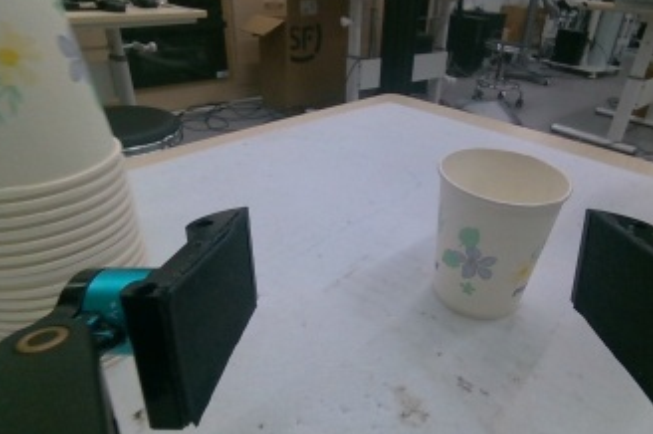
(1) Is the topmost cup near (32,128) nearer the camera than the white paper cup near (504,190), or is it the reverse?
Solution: The topmost cup is closest.
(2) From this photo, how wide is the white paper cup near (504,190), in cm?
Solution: That'd be about 5.5 cm.
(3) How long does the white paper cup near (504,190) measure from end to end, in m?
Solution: I'd say 0.096 m.
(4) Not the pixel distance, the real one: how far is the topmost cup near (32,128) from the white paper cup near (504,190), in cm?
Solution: Roughly 22.6 cm.
